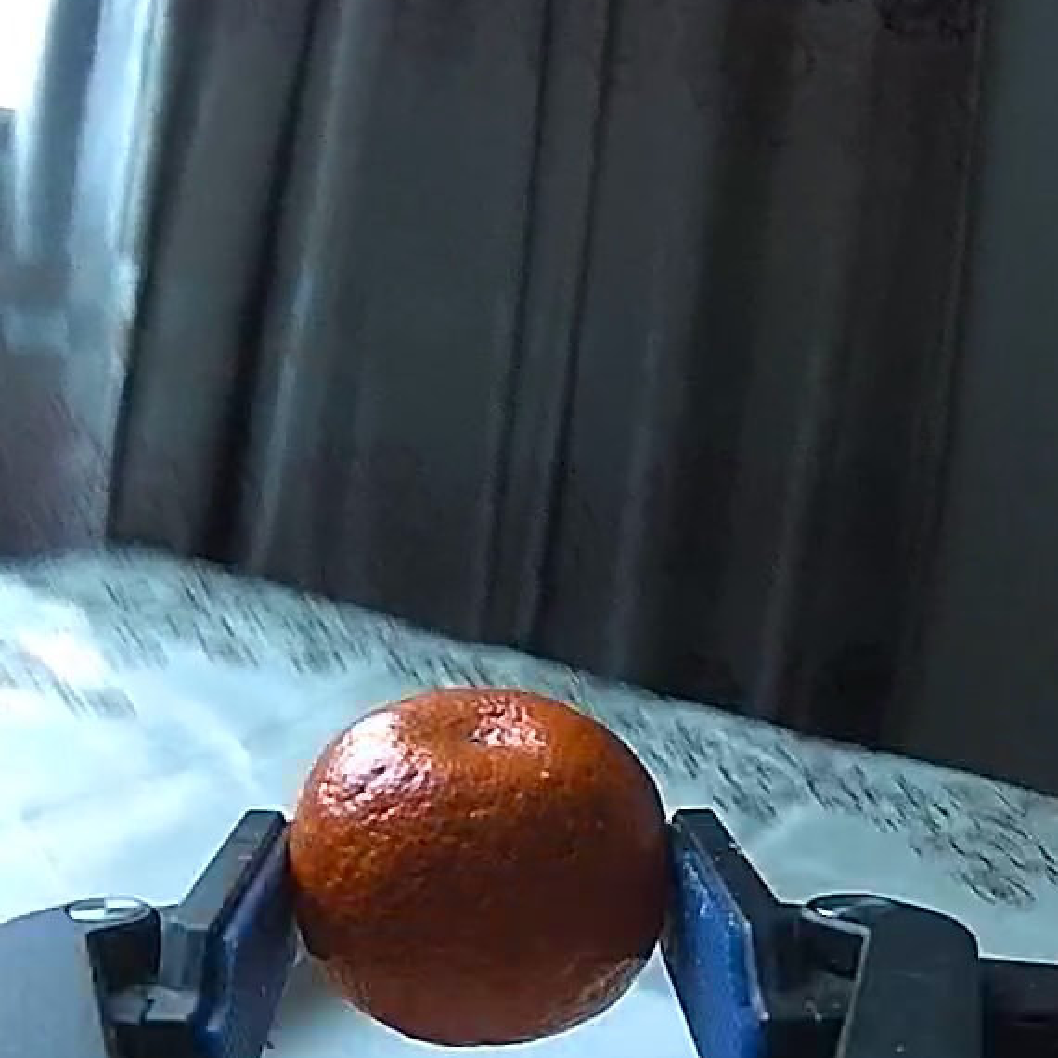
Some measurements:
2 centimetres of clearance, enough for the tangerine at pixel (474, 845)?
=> no
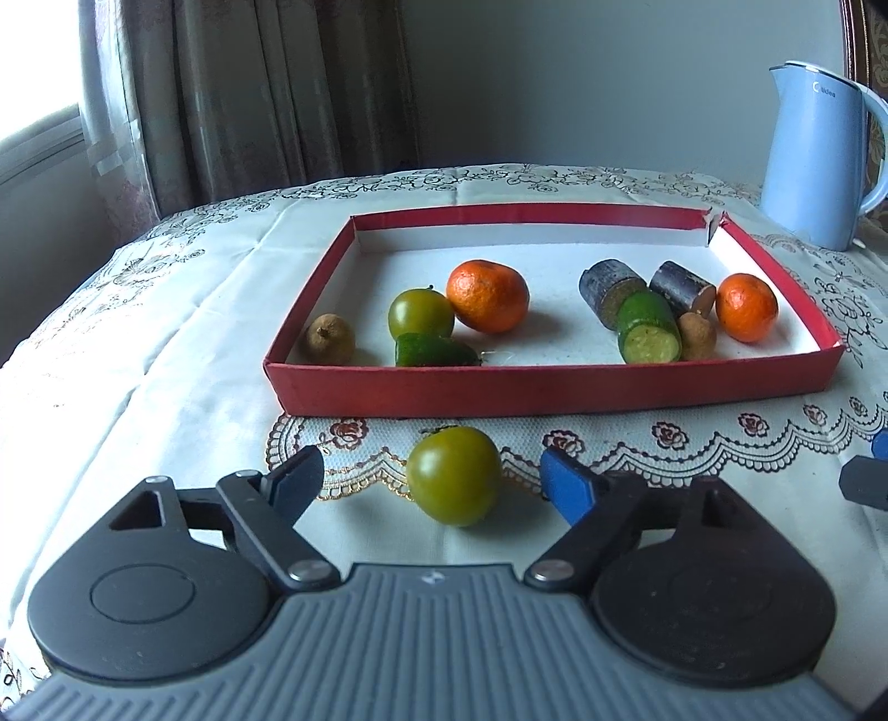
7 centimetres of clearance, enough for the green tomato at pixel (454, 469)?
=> yes
